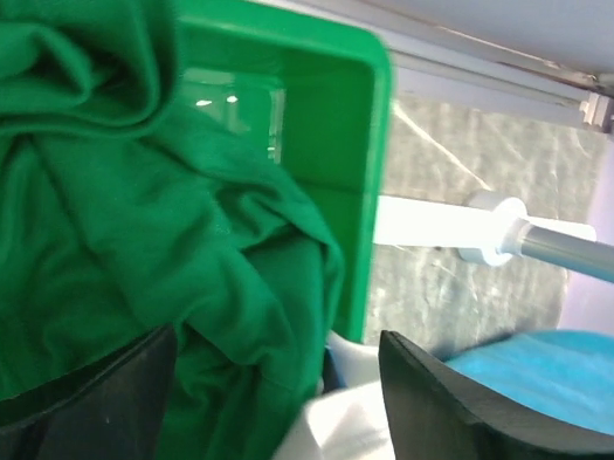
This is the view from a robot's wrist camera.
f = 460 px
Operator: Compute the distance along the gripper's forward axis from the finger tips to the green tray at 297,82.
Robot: About 128 millimetres
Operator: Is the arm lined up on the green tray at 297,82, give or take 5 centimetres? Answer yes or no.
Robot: Yes
